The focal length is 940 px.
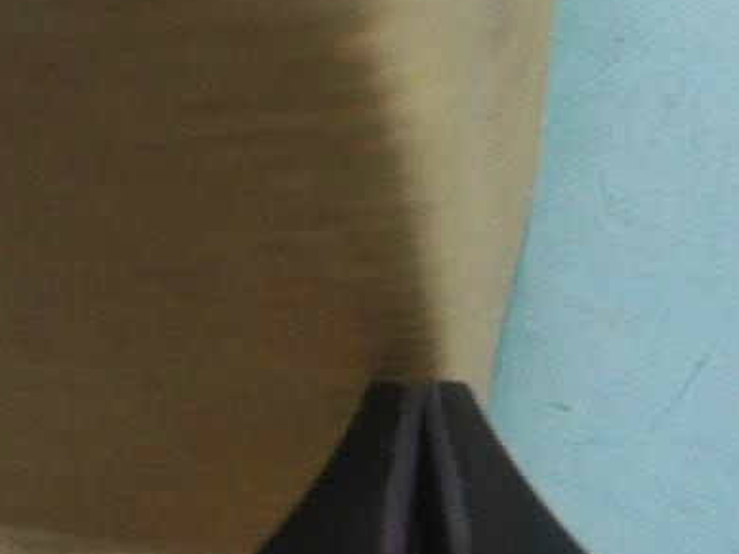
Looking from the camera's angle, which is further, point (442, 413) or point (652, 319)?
point (652, 319)

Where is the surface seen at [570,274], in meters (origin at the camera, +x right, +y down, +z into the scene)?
(0.053, -0.001, 0.248)

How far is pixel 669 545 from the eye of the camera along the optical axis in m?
0.218

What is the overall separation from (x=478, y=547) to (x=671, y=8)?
9.68 inches

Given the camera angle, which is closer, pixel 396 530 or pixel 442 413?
pixel 396 530

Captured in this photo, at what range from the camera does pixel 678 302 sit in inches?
9.61

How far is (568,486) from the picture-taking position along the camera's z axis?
8.83 inches

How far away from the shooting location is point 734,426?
0.230 metres

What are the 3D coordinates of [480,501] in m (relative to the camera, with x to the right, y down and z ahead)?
(0.010, 0.021, 0.091)

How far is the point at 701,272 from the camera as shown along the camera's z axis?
24.8cm

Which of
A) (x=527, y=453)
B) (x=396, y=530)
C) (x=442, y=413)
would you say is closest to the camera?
(x=396, y=530)

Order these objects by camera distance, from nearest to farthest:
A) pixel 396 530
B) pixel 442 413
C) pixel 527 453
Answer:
1. pixel 396 530
2. pixel 442 413
3. pixel 527 453

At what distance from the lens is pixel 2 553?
22.1 centimetres

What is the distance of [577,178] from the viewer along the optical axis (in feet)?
0.859

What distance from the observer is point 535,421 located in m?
0.231

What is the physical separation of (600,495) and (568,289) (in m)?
0.053

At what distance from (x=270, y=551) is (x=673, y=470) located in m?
0.165

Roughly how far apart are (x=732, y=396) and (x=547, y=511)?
0.527 feet

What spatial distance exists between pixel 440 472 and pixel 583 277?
160 mm

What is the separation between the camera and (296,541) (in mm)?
84

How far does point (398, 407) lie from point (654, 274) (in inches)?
6.14

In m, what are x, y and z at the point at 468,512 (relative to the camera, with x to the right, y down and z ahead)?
(0.009, 0.022, 0.089)
